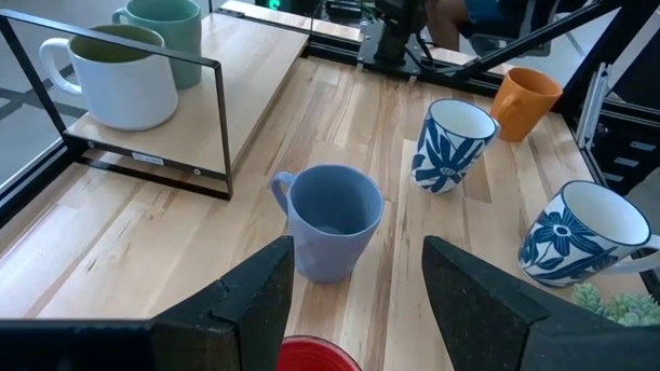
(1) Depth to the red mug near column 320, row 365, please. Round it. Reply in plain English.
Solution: Around 24 cm.
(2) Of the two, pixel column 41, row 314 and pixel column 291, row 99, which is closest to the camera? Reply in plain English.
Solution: Pixel column 41, row 314, by the look of it.
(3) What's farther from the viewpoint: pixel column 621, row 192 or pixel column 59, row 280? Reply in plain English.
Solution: Pixel column 621, row 192, I'd say.
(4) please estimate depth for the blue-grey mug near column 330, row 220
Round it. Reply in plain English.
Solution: That's 39 cm.
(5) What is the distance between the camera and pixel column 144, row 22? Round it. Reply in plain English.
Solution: I'd estimate 41 cm.
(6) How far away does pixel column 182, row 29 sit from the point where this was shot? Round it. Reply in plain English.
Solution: I'd estimate 43 cm.
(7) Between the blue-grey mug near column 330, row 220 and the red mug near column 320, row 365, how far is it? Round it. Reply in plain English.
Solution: Close to 18 cm.
